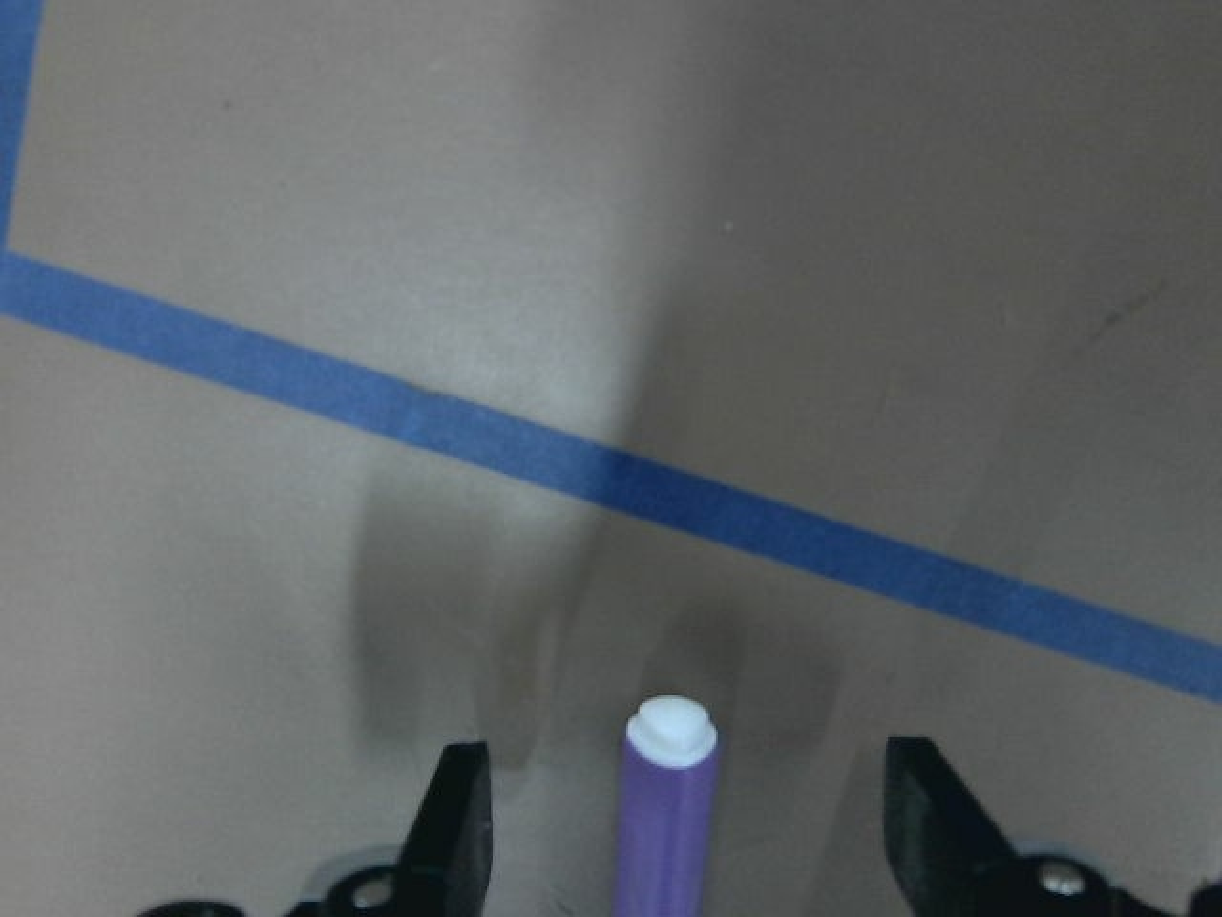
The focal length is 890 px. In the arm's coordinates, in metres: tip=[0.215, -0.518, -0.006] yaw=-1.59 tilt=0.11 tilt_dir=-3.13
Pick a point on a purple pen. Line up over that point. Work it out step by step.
Purple pen: at (669, 778)
Where the gripper would land: (684, 779)
Error right in the image ≈ -0.003 m
Error up in the image ≈ 0.008 m
Image right, in the arm's axes = (cos(yaw), sin(yaw)) = (cos(-1.59), sin(-1.59)) = (-0.019, -1.000)
Image up, in the arm's axes = (-sin(yaw), cos(yaw)) = (1.000, -0.019)
Move = error right * image right + error up * image up = -0.003 * (-0.019, -1.000) + 0.008 * (1.000, -0.019) = (0.008, 0.003) m
Target = tip + move = (0.215, -0.518) + (0.008, 0.003) = (0.223, -0.515) m
Distance to move = sqrt(0.008^2 + 0.003^2) = 0.009 m
Lined up to begin with (within 0.02 m)? 0.009 < 0.02, so yes
